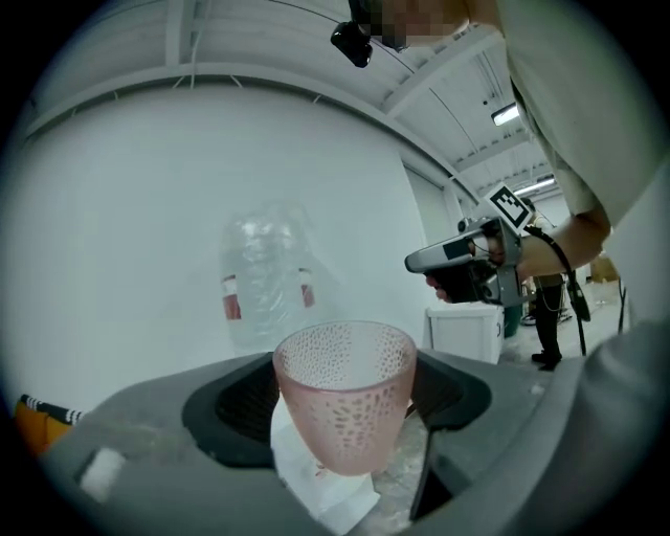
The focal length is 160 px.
Between the point at [297, 270] and the point at [376, 290], the one lying at greater depth is the point at [376, 290].
The camera's distance to the point at [459, 327] comes out to 37in.
The estimated distance from the point at [459, 327] to the point at [376, 290] is 29in.
